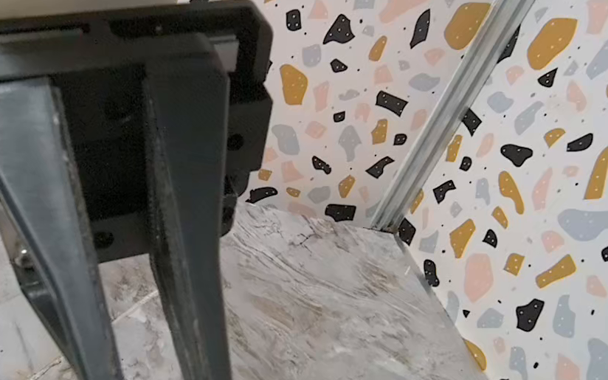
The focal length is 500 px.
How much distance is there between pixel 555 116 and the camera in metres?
0.71

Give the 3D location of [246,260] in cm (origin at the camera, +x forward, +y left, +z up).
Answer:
(64.0, 8.0, -8.8)

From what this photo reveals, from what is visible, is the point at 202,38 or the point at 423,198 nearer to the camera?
the point at 202,38

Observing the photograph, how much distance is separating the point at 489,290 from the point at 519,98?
0.25 m

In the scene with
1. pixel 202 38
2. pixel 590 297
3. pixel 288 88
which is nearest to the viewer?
pixel 202 38

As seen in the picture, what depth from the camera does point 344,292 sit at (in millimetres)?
678

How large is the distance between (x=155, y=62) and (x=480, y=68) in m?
0.76

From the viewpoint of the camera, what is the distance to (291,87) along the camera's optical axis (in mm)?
774

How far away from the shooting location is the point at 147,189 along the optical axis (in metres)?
0.15

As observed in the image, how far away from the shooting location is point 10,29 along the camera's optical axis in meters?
0.12

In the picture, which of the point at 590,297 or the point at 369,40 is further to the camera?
the point at 369,40

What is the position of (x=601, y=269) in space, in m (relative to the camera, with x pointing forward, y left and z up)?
(0.609, -0.310, -0.085)

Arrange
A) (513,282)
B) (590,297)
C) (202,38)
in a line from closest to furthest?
(202,38) → (590,297) → (513,282)

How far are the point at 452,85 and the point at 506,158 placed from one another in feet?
0.47

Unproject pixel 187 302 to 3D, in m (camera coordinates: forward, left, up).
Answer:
(0.099, 0.025, -0.022)

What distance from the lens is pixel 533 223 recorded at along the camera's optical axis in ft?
2.27

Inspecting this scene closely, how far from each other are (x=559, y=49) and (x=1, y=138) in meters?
0.74

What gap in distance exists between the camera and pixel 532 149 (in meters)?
0.72

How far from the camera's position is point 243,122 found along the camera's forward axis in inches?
6.04

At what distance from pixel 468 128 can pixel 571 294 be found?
0.29 meters

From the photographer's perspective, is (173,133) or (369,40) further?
(369,40)

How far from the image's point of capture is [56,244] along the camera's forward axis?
0.09m

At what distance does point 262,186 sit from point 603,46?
468mm
